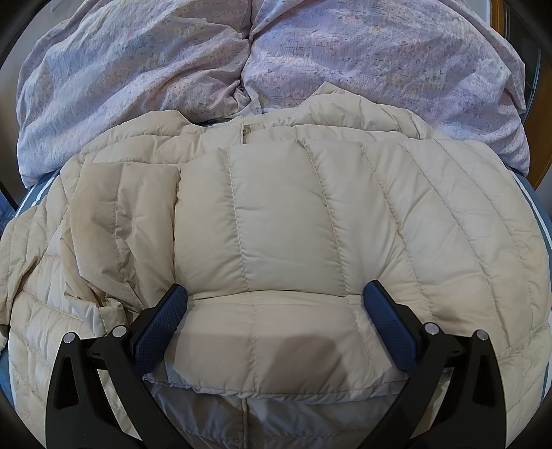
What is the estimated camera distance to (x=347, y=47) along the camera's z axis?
0.534 ft

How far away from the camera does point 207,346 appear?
0.079 m

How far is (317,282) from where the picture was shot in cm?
10.2

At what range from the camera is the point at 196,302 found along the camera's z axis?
4.02 inches

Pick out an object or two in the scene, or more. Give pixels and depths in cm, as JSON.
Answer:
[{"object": "rumpled lilac duvet", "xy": [262, 59], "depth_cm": 20.2}]

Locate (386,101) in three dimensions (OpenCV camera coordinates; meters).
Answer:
(0.129, -0.143, 0.196)

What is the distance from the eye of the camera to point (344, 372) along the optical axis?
71 mm

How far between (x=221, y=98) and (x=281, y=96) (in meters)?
0.073

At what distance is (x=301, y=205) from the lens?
0.367 feet

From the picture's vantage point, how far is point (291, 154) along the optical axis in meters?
0.125

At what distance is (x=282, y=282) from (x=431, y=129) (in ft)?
0.803

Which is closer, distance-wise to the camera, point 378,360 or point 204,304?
point 378,360

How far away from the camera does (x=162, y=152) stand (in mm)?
158

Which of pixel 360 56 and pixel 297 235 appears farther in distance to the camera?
pixel 360 56

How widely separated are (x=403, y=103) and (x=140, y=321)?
0.999ft

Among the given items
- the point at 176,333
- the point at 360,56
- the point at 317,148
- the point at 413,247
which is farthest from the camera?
the point at 360,56

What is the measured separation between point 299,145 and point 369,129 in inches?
3.77

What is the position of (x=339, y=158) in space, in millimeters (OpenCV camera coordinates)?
(41, -41, 127)
